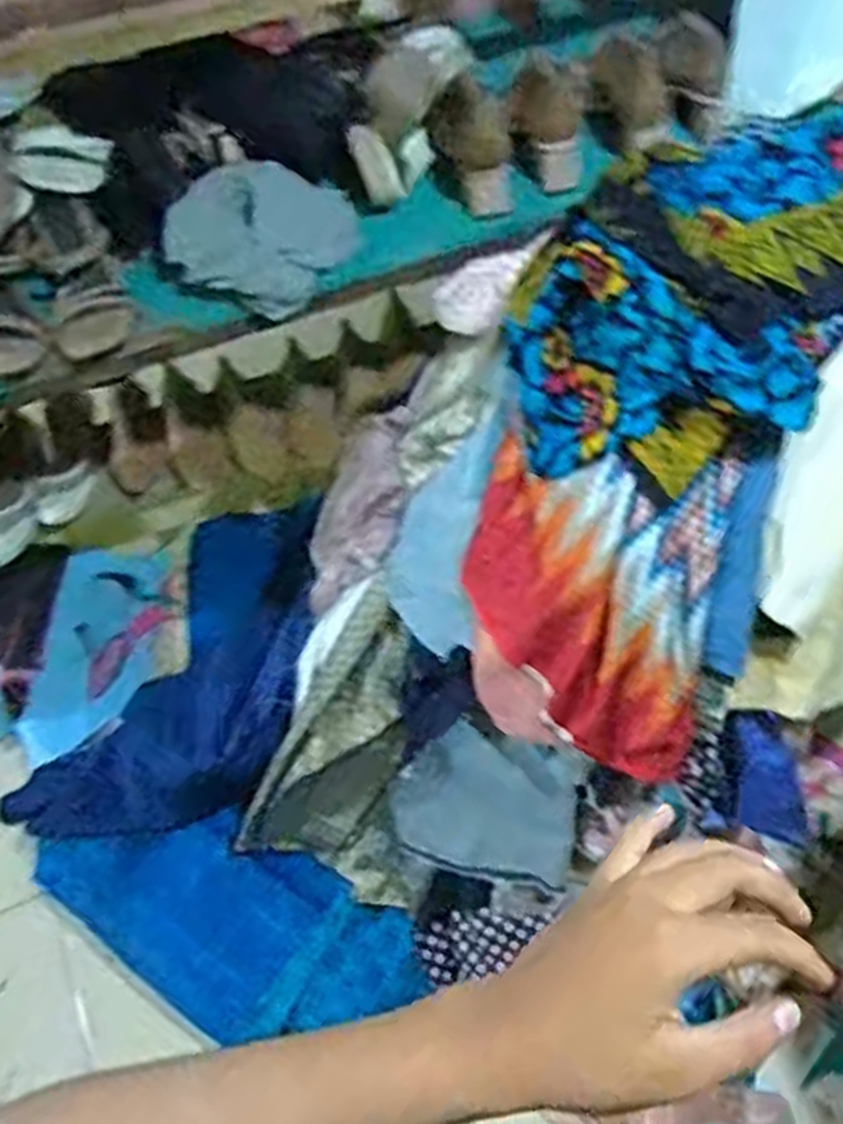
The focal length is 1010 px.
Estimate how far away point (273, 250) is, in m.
1.11
